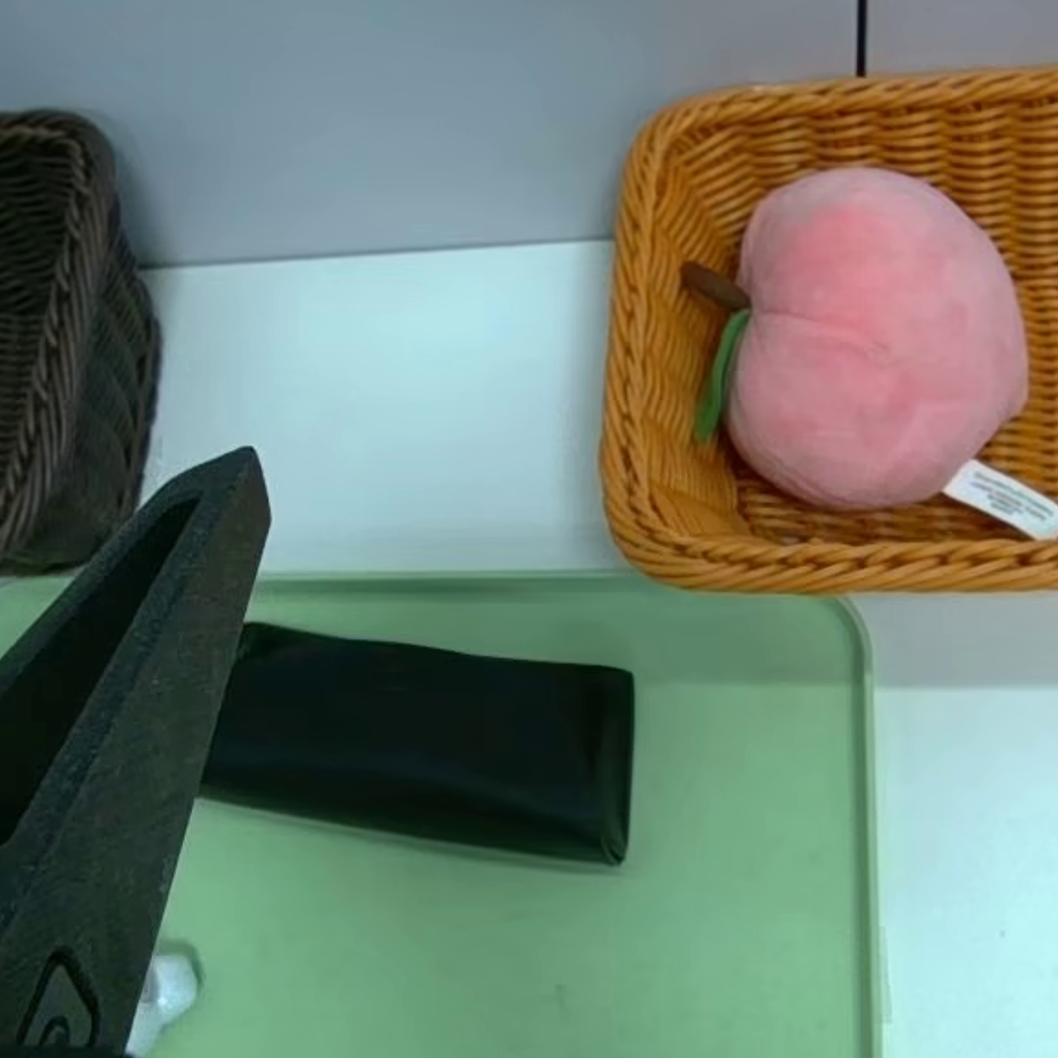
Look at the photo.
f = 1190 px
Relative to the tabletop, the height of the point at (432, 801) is 39 mm.
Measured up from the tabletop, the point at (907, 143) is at 72 mm.
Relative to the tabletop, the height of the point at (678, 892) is 0 mm.
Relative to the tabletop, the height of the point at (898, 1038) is 0 mm.
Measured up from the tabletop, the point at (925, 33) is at 104 mm.
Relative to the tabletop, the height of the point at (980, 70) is 90 mm.
